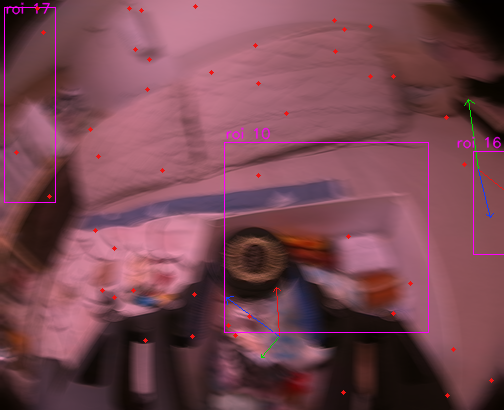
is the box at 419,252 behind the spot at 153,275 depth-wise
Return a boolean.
False
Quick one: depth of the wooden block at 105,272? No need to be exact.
The image puts the wooden block at 105,272 at a depth of 39 cm.
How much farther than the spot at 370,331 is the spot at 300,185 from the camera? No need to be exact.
Relative to the camera, the spot at 300,185 is deeper than the spot at 370,331 by 33 cm.
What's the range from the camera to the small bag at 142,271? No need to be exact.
The camera is separated from the small bag at 142,271 by 33 cm.
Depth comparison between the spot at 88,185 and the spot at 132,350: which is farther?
In terms of distance to the camera, between the spot at 88,185 and the spot at 132,350 the larger belongs to the spot at 88,185.
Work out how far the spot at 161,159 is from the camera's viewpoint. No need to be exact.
Relative to the camera, the spot at 161,159 sits at a depth of 57 cm.
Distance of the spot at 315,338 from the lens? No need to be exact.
The distance between the lens and the spot at 315,338 is 7 cm.
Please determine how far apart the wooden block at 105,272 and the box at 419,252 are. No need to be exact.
The actual distance between the wooden block at 105,272 and the box at 419,252 is close to 63 cm.
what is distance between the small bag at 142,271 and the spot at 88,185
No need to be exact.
The spot at 88,185 lies at a distance from the small bag at 142,271 of about 61 cm.
